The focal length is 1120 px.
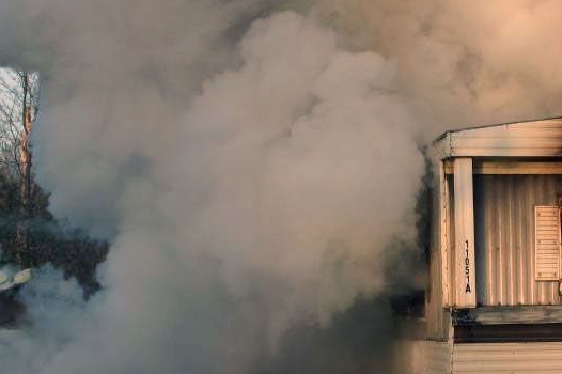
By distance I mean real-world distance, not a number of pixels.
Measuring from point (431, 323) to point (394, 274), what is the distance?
88cm

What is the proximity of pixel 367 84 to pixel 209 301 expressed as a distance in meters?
3.39

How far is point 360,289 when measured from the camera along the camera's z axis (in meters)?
14.2

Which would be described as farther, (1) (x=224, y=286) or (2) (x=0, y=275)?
(2) (x=0, y=275)

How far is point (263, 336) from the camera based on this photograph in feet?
47.1

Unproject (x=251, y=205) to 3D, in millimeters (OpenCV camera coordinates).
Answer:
(-356, 230, 13773)

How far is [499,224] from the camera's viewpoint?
13.2 metres

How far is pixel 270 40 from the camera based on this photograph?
47.4ft

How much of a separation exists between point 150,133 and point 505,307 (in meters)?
5.39

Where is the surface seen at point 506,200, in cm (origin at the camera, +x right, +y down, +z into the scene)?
(270, 16, 1324)

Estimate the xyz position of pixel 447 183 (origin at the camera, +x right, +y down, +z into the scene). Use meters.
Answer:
(1.98, -0.05, 13.28)

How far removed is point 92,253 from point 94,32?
1072 centimetres

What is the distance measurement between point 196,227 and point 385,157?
2.58 metres

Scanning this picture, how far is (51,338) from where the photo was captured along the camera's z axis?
1501 cm

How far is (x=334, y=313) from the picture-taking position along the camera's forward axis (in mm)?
14439

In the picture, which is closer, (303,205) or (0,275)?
(303,205)

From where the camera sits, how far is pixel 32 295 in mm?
19066

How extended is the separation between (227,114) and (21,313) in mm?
6697

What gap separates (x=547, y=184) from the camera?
13.3 metres

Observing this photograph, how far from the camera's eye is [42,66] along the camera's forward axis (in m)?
15.8
